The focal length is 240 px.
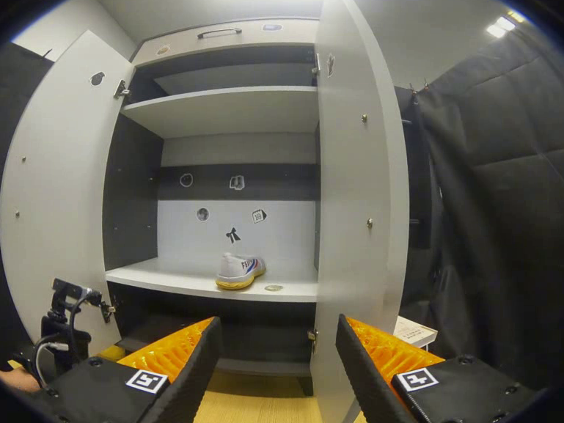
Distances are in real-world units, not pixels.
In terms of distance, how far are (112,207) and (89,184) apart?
0.10 m

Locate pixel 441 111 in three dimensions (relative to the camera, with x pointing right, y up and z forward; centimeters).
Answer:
(73.2, 53.5, 79.6)

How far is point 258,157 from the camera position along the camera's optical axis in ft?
2.19

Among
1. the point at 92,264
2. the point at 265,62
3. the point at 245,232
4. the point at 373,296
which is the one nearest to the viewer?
the point at 373,296

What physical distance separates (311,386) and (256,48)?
2.874 ft

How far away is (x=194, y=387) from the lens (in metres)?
0.07

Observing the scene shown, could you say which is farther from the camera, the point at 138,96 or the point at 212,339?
the point at 138,96

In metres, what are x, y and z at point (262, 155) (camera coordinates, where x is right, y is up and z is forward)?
(-0.055, 0.188, 0.666)

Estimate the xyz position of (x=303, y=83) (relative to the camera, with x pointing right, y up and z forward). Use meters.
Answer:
(0.063, 0.426, 0.592)

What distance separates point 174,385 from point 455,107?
1.18 metres

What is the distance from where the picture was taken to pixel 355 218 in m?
0.21

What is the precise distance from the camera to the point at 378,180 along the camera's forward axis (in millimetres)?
154

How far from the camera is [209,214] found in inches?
26.11

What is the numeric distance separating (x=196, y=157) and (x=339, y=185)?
0.54m

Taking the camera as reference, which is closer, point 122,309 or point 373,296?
point 373,296

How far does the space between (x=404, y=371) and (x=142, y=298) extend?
645 millimetres

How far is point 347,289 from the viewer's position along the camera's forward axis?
0.699ft

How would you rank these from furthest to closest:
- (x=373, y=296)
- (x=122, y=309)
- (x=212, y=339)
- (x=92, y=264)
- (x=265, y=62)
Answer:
1. (x=265, y=62)
2. (x=122, y=309)
3. (x=92, y=264)
4. (x=373, y=296)
5. (x=212, y=339)

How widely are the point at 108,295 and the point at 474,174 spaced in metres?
1.20

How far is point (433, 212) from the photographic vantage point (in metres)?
0.90

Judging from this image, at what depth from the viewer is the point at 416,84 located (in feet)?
3.23

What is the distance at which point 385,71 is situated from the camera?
0.464 feet

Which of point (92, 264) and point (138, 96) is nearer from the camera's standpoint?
point (92, 264)
